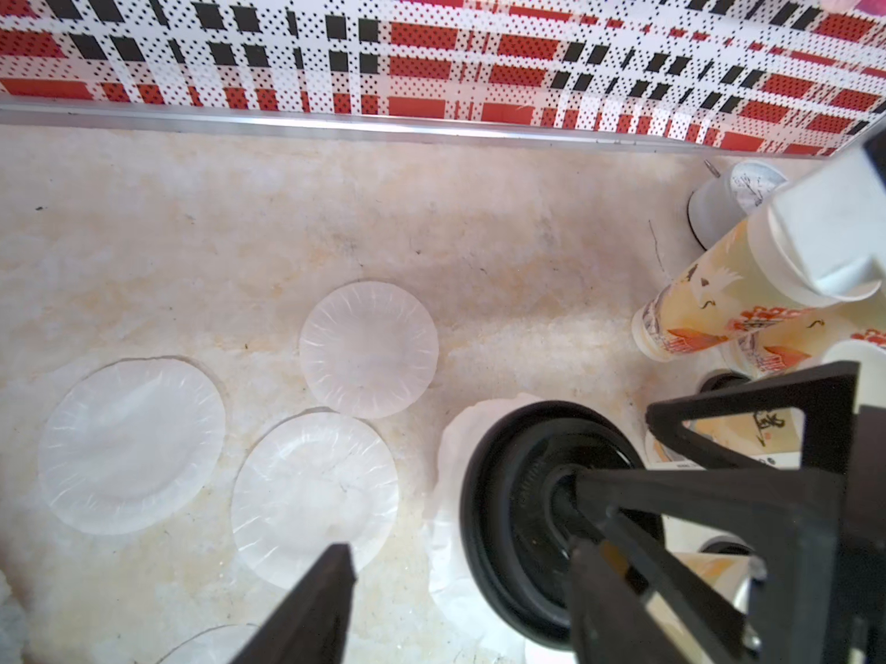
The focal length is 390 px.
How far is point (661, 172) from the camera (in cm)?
50.2
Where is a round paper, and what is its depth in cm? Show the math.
Position in the image: (133, 437)
Opposite edges: (95, 373), (167, 516)
Size in the image = sqrt((167 - 95)^2 + (516 - 373)^2) = 160 px
Physical size ≈ 11.6 cm
Depth = focal length * physical size / size in the image = 390 * 11.6 / 160 = 28.3 cm
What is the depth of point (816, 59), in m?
0.485
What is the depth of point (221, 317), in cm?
33.2
